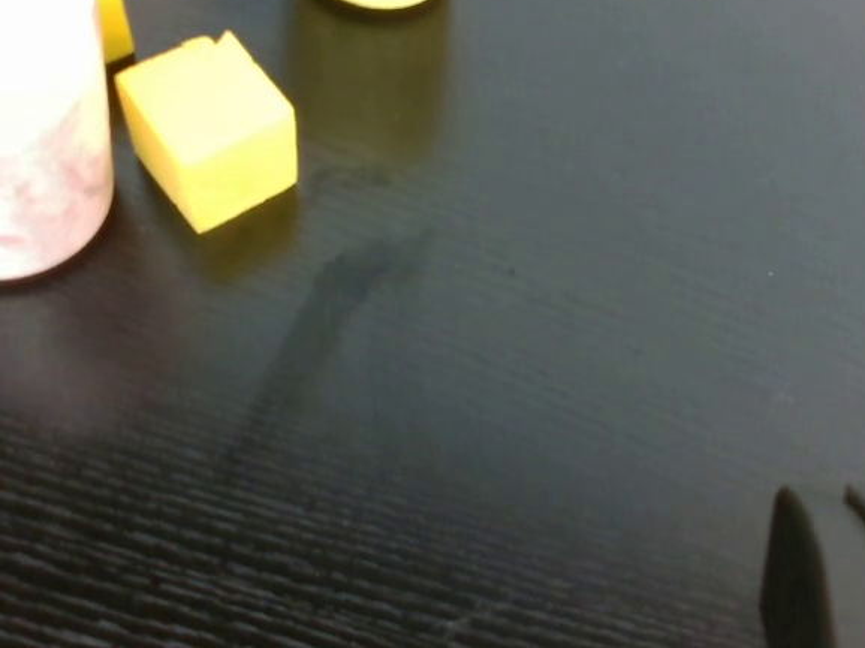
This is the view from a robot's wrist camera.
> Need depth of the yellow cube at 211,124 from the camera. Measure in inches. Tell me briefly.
Its depth is about 10.3 inches.
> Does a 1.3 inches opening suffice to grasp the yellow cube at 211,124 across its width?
No
